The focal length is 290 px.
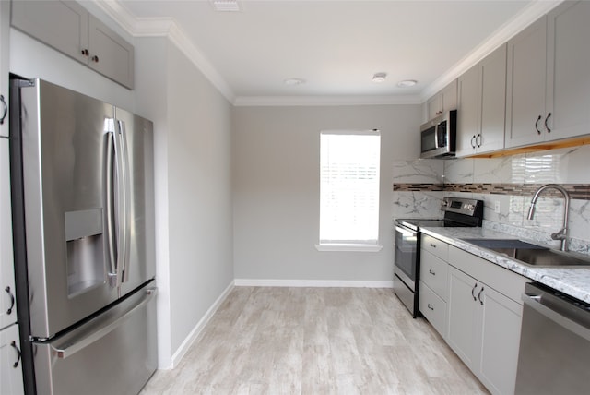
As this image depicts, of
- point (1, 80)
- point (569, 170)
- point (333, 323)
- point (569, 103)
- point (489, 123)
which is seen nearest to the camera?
point (1, 80)

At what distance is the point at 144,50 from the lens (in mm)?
2049

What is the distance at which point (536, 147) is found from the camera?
6.90 ft

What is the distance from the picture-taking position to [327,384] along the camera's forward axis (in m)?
2.06

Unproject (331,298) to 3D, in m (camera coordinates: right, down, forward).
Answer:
(0.46, 1.27, 3.62)

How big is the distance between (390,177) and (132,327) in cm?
329

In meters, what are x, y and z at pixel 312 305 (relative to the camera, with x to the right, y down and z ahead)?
(0.20, 1.27, 3.42)

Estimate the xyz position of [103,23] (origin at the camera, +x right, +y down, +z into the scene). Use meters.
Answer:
(-1.16, -1.06, 1.75)

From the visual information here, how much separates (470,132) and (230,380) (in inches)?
113

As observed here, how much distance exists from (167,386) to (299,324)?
1315 mm

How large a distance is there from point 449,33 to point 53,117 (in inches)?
102

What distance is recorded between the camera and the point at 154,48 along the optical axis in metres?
2.05

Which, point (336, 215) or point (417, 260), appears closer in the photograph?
point (417, 260)

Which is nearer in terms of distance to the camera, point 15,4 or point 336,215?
point 15,4

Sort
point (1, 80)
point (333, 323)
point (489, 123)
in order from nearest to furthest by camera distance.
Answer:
point (1, 80) < point (489, 123) < point (333, 323)

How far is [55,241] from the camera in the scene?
1.29 meters

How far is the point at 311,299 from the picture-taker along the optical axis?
141 inches

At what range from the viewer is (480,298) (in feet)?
6.36

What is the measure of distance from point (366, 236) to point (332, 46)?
8.12 ft

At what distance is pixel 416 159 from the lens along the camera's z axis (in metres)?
3.85

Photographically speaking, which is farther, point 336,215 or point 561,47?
point 336,215

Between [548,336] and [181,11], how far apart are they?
279 cm

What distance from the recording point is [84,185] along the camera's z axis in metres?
1.42
